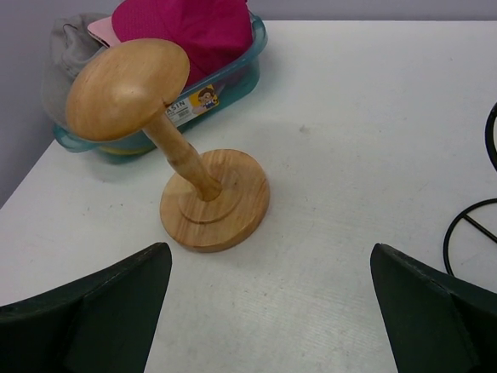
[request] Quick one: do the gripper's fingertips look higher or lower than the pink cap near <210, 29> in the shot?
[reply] lower
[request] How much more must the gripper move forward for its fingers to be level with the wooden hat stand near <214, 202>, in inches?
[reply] 8.0 in
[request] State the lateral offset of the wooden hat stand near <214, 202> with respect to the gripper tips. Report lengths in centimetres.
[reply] left by 7.0 cm
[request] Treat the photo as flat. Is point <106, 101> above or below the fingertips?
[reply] above
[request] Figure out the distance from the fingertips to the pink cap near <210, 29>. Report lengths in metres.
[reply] 0.446 m
